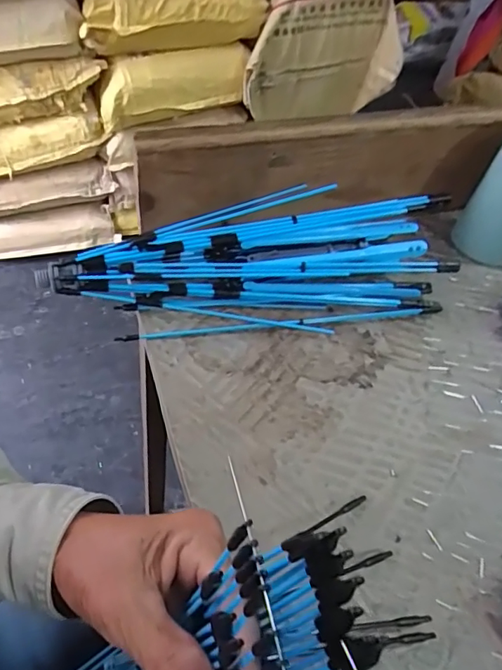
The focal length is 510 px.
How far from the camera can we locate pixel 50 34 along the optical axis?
3.504 feet

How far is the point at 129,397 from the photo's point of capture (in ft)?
3.923

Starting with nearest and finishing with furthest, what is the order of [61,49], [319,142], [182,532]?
1. [182,532]
2. [319,142]
3. [61,49]

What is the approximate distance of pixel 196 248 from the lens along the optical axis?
0.397 metres

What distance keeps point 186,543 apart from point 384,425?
0.665ft

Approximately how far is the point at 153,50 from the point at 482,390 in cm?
112.4

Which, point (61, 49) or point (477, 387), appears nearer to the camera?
point (477, 387)

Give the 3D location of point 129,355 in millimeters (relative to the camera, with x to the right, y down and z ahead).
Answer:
(-316, 58, 1253)

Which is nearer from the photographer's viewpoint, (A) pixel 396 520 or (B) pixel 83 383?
(A) pixel 396 520

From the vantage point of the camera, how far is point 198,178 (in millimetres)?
415

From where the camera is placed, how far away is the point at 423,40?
7.418 ft

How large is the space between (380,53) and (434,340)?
46.06 inches

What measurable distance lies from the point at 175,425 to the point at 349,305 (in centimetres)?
18.0

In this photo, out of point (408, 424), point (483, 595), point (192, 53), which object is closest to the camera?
point (483, 595)

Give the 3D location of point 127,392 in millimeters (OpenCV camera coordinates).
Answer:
(-309, 147, 1199)

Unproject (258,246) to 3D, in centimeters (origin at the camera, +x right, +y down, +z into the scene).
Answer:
(0.2, -6.8, 41.5)

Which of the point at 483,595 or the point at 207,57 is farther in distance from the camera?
the point at 207,57

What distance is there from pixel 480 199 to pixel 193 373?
0.998ft

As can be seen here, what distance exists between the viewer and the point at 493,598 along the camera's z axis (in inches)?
11.96

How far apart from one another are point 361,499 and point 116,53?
1.193 meters

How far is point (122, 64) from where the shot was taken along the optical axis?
3.886 ft

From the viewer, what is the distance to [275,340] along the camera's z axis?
1.319 ft

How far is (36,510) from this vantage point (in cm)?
23.0
